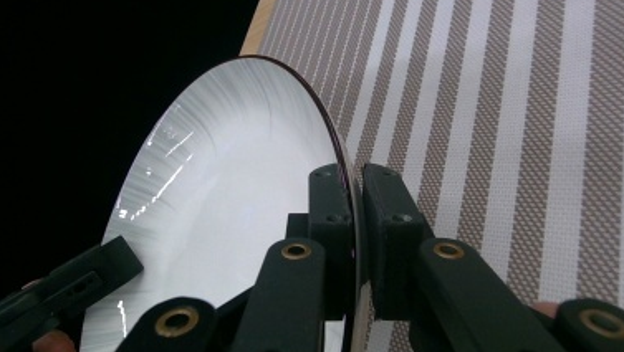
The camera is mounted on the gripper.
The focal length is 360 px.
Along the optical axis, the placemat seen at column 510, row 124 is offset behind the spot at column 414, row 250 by 87 millimeters.
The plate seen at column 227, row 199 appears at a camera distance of 191 millimeters.
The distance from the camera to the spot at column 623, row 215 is 121 millimeters.
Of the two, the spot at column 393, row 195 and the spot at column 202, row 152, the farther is the spot at column 202, row 152.
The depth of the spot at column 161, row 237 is 212 millimeters.
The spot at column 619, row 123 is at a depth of 132 millimeters.
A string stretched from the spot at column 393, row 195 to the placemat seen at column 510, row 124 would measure 107 millimeters.
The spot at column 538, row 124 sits 151 millimeters from the camera.
